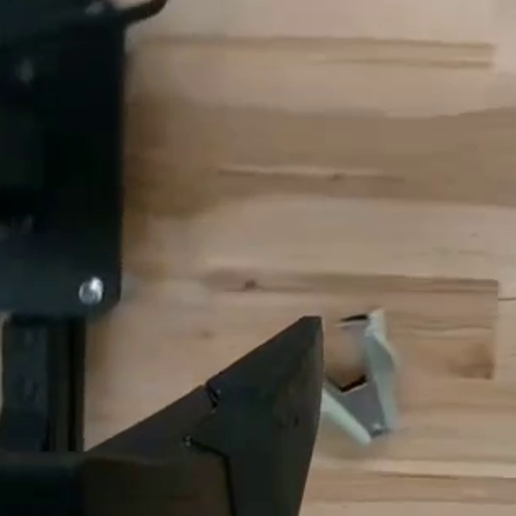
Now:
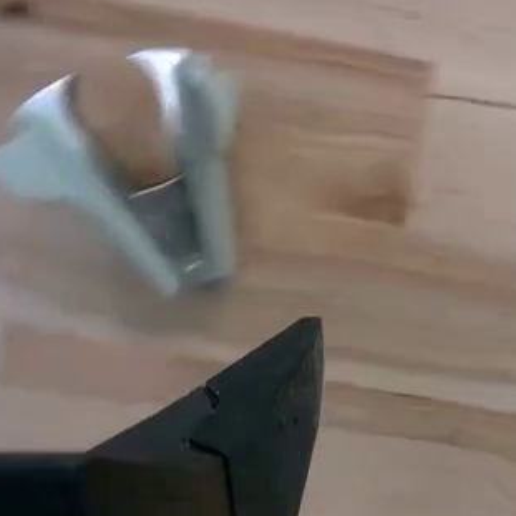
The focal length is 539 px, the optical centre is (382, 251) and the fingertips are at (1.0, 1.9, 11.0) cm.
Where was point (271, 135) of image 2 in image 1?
[407, 336]
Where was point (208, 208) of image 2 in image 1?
[382, 391]
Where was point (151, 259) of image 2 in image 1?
[355, 427]
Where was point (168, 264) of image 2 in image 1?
[363, 428]
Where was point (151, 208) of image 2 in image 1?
[353, 399]
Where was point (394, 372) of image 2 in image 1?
[499, 465]
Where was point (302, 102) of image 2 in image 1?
[424, 315]
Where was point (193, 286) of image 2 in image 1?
[375, 436]
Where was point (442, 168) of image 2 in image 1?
[512, 341]
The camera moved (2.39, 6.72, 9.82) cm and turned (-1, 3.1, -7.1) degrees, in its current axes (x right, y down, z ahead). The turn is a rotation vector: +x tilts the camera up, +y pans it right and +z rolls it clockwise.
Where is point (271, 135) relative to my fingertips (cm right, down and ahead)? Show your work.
Same point in image 1: (407, 336)
Lens distortion: small
Corrected for the turn = (407, 336) rotated by (1, -3.1, 7.1) degrees = (368, 327)
Parallax in y = 327 - 135 = 192 px
Pixels from centre = 327 - 251 = 76 px
Depth = (focal length * move down - pixels from centre * move ahead) / parallax = (539 * 6.72 - 76 * 9.82) / 192 = (3622.08 - 746.32) / 192 = 2875.76 / 192 = 15.0 cm
Right of the camera = (x - centre x) * depth / focal length = (271 - 382) * 15.0 / 539 = -3.1 cm
Down from the camera = (y - centre y) * depth / focal length = (135 - 251) * 15.0 / 539 = -3.2 cm
From the fingertips = (right, down, depth) - fingertips = (-3.1, -3.2, 15.0) - (1.0, 1.9, 11.0) = (-4.1, -5.1, 4.0) cm
Would the fingertips close on that exact spot? no
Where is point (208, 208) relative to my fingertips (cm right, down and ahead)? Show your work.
Same point in image 1: (382, 391)
Lens distortion: small
Corrected for the turn = (382, 391) rotated by (1, -3.1, 7.1) degrees = (336, 378)
Parallax in y = 378 - 208 = 170 px
Pixels from centre = 378 - 251 = 127 px
Depth = (focal length * move down - pixels from centre * move ahead) / parallax = (539 * 6.72 - 127 * 9.82) / 170 = (3622.08 - 1247.14) / 170 = 2374.94 / 170 = 14.0 cm
Right of the camera = (x - centre x) * depth / focal length = (208 - 382) * 14.0 / 539 = -4.5 cm
Down from the camera = (y - centre y) * depth / focal length = (208 - 251) * 14.0 / 539 = -1.1 cm
From the fingertips = (right, down, depth) - fingertips = (-4.5, -1.1, 14.0) - (1.0, 1.9, 11.0) = (-5.5, -3.0, 3.0) cm
Would the fingertips close on that exact spot? no
